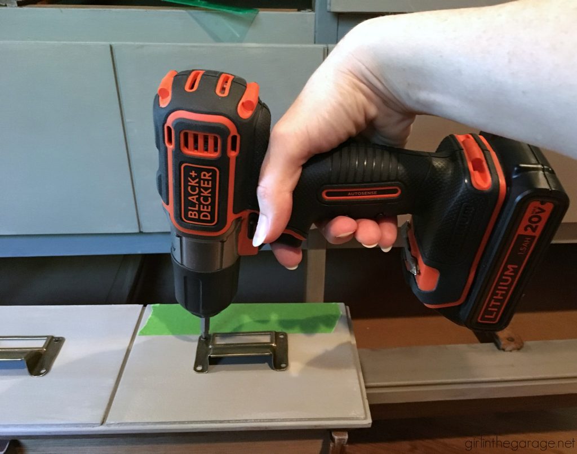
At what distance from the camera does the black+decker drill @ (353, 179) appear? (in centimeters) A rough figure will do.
36 cm
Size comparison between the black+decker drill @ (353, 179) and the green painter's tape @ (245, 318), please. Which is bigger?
the black+decker drill
